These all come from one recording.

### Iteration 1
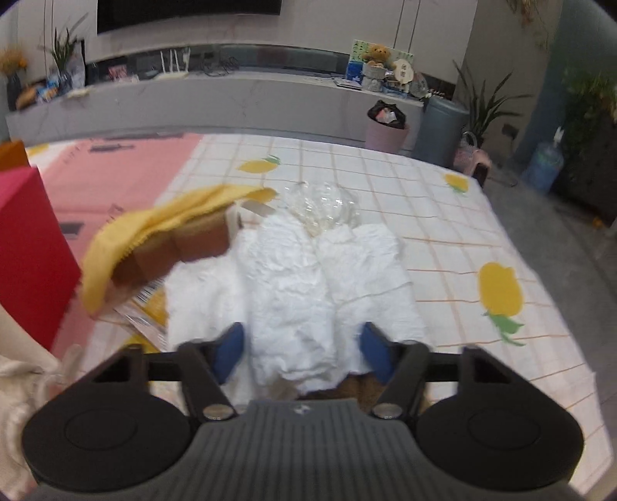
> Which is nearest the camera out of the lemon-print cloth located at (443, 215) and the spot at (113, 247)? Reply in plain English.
The spot at (113, 247) sits closer.

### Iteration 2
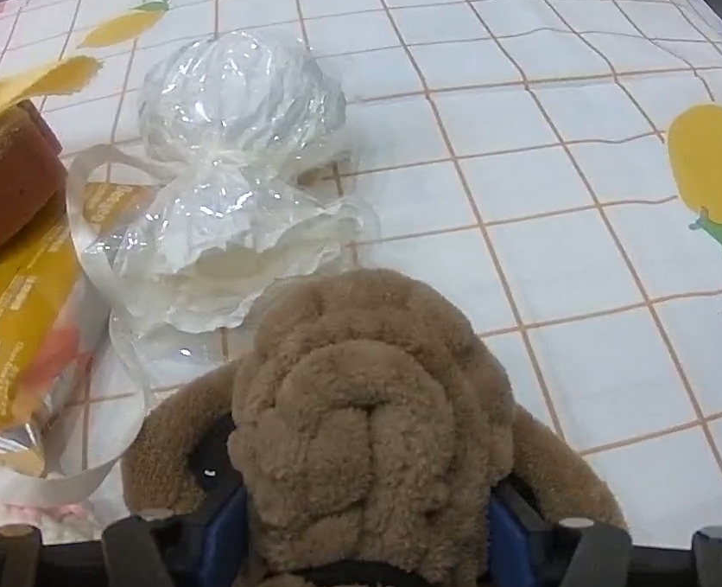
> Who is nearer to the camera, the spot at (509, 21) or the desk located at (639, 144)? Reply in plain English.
It looks like the desk located at (639, 144) is nearer.
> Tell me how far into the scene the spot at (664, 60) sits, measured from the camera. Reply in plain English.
Approximately 0.302 m.

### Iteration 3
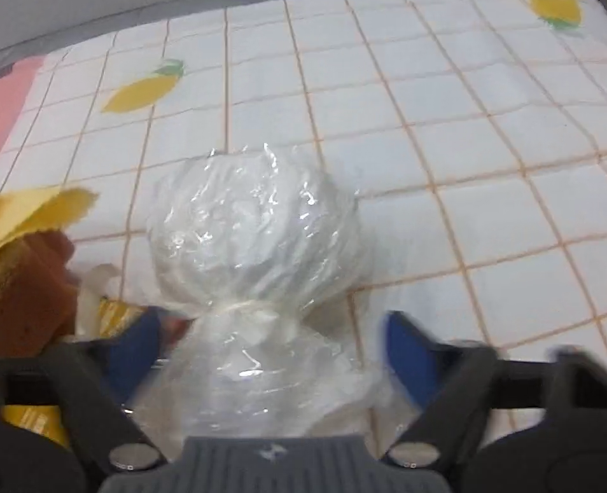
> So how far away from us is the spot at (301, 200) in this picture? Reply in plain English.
0.128 m.
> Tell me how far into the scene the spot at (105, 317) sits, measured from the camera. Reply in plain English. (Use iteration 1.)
That's 0.187 m.
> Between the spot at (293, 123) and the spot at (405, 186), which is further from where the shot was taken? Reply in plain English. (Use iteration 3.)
The spot at (293, 123), it's more distant.
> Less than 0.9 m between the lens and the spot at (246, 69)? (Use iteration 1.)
No
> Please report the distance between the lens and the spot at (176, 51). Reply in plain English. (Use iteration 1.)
Depth: 1.294 m.
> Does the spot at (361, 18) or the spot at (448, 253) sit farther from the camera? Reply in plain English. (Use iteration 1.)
The spot at (361, 18), it's more distant.
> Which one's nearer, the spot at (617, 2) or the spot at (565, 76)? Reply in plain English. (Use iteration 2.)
the spot at (565, 76)
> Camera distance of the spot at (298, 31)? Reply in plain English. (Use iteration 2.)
Depth: 0.327 m.
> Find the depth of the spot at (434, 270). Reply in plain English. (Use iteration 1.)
It's about 0.272 m away.
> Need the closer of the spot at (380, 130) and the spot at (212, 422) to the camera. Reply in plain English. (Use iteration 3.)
Pretty sure it's the spot at (212, 422).
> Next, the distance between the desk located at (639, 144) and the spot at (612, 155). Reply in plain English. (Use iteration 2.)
My estimate is 0.017 m.
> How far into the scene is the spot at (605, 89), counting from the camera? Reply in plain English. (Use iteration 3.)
Somewhere near 0.244 m.
